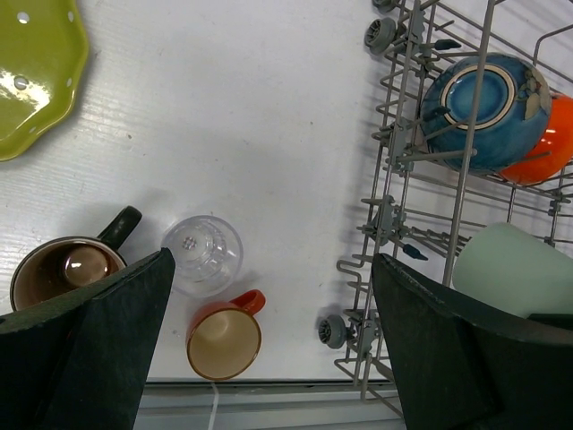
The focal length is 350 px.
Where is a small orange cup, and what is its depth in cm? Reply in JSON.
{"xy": [224, 336], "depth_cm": 34.6}
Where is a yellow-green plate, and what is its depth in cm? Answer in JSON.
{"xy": [45, 47], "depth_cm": 26.3}
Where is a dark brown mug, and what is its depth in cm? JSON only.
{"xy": [64, 264], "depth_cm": 28.4}
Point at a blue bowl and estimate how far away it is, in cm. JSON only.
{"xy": [514, 111], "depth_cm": 30.8}
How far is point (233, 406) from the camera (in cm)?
36.5
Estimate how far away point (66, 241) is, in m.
0.223
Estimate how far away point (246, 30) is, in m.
0.337
